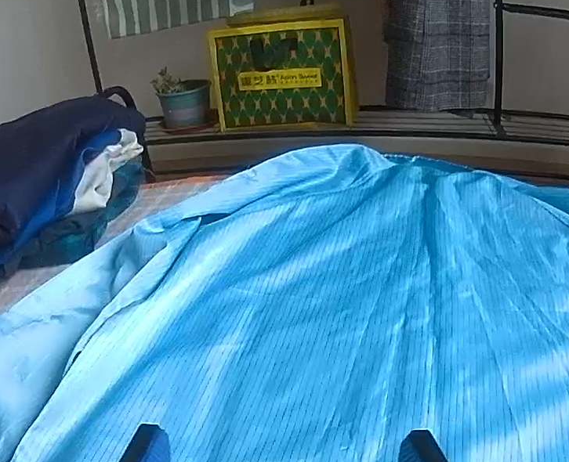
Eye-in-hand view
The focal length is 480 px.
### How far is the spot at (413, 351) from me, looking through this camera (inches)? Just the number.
14

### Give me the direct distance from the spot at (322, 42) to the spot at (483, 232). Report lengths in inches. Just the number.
27

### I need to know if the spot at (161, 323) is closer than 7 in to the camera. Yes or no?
no

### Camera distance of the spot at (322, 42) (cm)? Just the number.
104

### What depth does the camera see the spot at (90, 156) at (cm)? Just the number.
60

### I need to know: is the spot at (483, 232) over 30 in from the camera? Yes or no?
no

